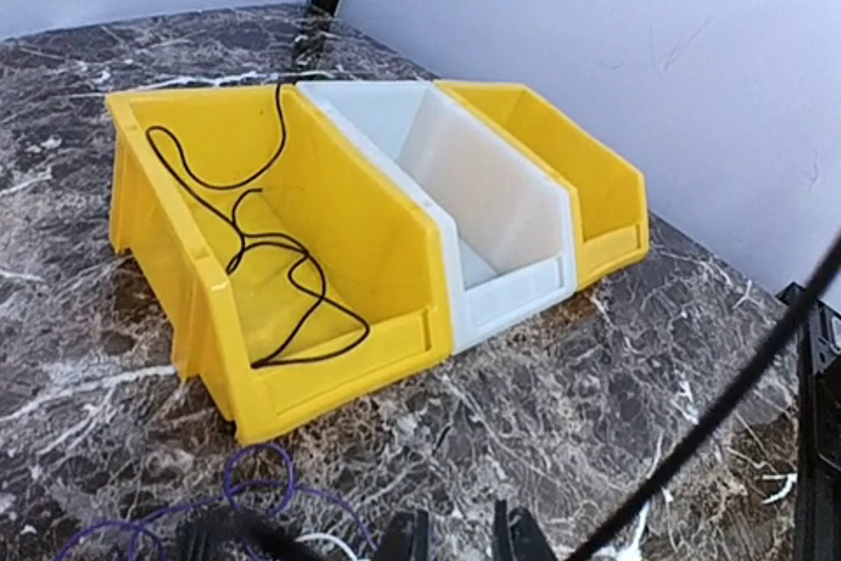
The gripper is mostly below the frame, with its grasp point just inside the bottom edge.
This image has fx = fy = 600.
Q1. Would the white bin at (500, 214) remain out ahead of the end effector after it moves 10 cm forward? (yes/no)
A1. yes

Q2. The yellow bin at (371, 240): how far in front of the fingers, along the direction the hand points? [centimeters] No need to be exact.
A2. about 21 cm

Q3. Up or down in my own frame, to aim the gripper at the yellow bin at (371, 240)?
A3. down

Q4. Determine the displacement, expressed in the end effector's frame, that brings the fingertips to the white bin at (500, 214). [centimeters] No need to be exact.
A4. 3 cm to the right, 7 cm down and 30 cm forward

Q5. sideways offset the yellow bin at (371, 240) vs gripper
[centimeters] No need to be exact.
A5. 4 cm to the left

